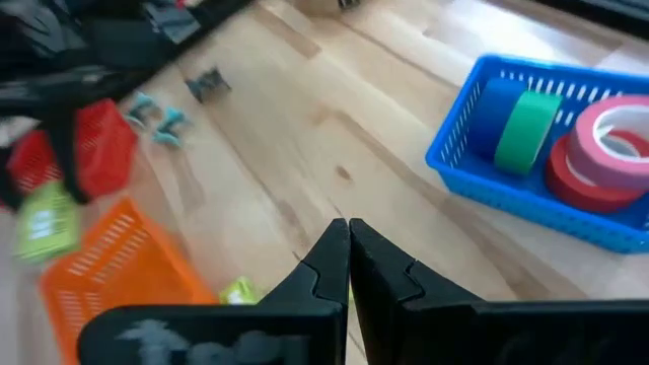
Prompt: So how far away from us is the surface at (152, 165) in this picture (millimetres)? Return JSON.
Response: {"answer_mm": 425}

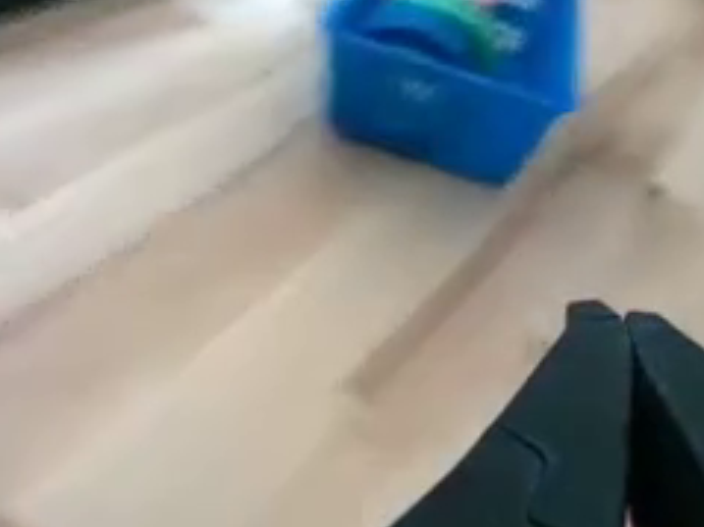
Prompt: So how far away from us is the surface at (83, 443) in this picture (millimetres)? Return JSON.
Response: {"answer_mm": 297}

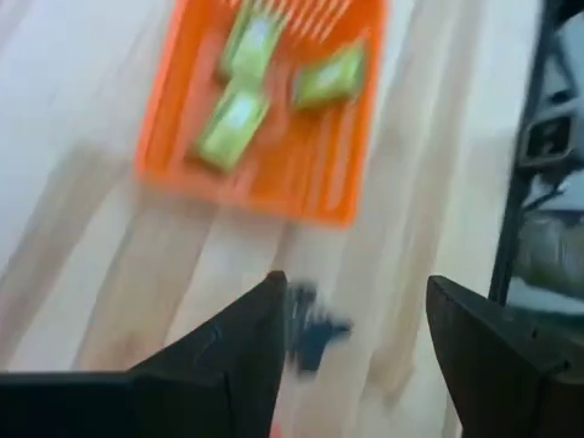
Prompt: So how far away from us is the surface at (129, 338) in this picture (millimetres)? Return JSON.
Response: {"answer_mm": 221}

